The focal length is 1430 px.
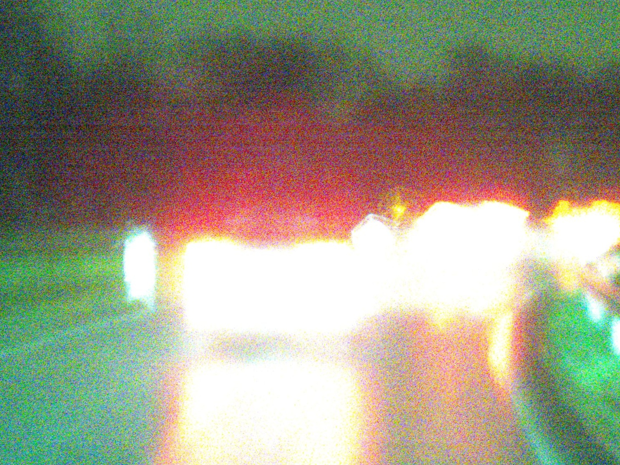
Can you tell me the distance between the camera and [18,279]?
33.2 m

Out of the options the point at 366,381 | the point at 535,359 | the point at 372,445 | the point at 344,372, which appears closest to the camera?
the point at 372,445

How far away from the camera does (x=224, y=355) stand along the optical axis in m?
14.2

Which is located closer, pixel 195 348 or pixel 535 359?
pixel 195 348

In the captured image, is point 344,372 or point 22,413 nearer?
point 22,413

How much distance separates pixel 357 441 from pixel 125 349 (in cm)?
631

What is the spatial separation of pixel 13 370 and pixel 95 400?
2.02m

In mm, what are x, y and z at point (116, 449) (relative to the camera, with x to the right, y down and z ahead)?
(-1214, 1353, 8959)

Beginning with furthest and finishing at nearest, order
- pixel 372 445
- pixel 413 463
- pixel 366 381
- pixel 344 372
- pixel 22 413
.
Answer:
pixel 344 372, pixel 366 381, pixel 22 413, pixel 372 445, pixel 413 463

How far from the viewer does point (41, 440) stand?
30.3 feet

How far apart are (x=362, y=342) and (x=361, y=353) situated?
0.98ft

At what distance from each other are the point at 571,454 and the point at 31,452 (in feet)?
11.1

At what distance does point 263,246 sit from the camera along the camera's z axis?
46.4ft

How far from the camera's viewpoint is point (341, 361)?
1421 centimetres

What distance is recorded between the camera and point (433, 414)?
1084 cm

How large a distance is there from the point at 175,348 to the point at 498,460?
18.3 ft

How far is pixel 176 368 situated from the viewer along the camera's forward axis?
1377 cm

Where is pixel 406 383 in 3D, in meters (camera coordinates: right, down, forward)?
(0.88, 1.37, 13.10)

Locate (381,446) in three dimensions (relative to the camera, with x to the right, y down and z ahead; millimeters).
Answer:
(465, 1379, 9301)

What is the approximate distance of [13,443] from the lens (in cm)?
918

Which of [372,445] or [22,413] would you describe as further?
[22,413]

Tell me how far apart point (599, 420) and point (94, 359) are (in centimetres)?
566

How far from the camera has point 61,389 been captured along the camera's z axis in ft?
38.9
